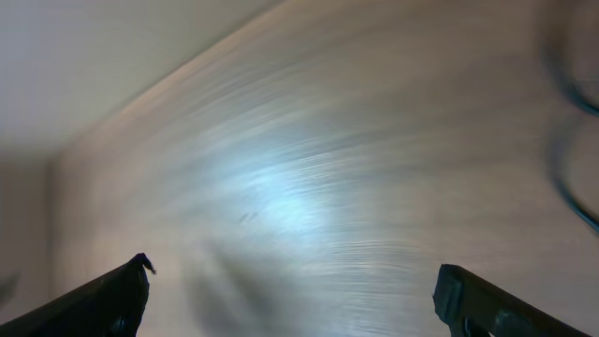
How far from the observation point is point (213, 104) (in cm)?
50.8

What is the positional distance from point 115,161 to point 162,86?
23.2cm

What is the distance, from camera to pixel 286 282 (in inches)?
16.27

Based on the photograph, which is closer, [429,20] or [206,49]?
[429,20]

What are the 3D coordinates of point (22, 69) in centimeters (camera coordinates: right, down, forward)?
(-45.4, -16.2, 49.9)

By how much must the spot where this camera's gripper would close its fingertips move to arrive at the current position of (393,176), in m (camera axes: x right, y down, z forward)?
(0.108, -0.025, 0.242)

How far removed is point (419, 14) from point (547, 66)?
0.131 m

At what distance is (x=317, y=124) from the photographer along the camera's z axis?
393 millimetres

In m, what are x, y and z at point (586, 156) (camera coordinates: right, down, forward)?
(0.239, -0.009, 0.248)

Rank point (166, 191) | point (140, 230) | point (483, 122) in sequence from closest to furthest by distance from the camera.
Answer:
point (483, 122) < point (166, 191) < point (140, 230)

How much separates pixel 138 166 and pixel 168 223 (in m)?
0.158

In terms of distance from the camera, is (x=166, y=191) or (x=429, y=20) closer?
(x=429, y=20)

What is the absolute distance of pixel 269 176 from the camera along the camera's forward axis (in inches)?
17.19

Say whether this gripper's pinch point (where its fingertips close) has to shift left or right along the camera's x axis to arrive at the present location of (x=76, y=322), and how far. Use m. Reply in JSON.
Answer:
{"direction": "left", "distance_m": 0.048}

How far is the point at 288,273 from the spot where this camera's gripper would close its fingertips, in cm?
33.7

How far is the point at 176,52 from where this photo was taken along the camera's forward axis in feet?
1.714

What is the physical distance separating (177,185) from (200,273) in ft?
0.535

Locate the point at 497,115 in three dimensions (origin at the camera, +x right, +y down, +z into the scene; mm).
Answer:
(189, -49, 283)

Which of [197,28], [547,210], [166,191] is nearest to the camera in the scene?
[547,210]

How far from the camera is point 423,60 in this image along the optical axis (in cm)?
32.2

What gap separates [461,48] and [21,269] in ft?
3.895

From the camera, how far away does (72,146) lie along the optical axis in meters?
0.832

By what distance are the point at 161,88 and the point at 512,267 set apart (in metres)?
0.614

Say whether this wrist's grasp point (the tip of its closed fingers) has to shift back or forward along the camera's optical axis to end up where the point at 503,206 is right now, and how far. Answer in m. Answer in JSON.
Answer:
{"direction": "forward", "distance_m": 0.184}

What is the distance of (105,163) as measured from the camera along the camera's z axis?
28.35 inches

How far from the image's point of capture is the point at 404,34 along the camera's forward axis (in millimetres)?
333

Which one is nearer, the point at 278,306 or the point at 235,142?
the point at 278,306
